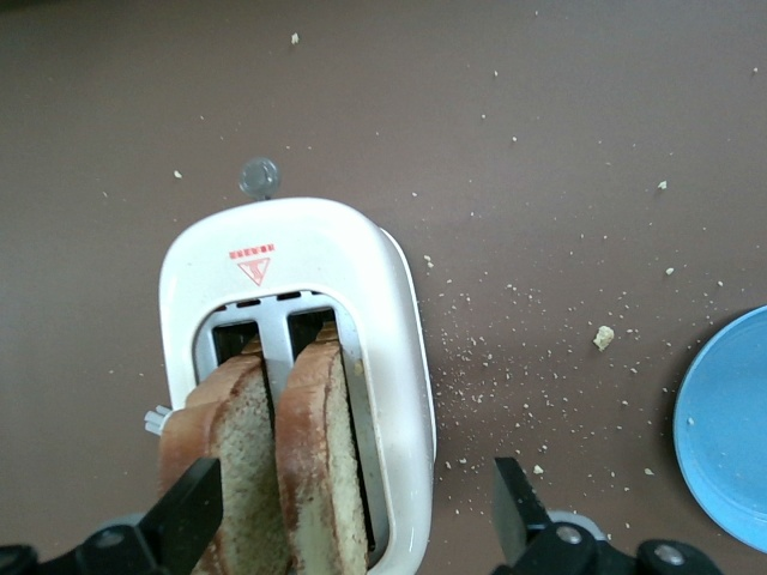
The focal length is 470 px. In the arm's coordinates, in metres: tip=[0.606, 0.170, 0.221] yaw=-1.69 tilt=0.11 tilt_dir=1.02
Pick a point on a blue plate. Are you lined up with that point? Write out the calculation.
Blue plate: pixel (720, 413)
Going straight down, the gripper lands at: (381, 411)
Offset right in the picture ≈ 0.251 m
Offset up in the picture ≈ -0.047 m
Picture right, in the arm's axes = (cos(yaw), sin(yaw)) = (cos(-1.69), sin(-1.69)) = (-0.119, -0.993)
Picture up, in the arm's axes = (-sin(yaw), cos(yaw)) = (0.993, -0.119)
Move = offset right * picture right + offset up * picture up = 0.251 * (-0.119, -0.993) + (-0.047) * (0.993, -0.119) = (-0.077, -0.244) m
New position = tip + move = (0.606, 0.170) + (-0.077, -0.244) = (0.529, -0.074) m
Distance to move = sqrt((-0.077)^2 + (-0.244)^2) = 0.256 m
Lined up (within 0.02 m)? 0.256 >= 0.02, so no
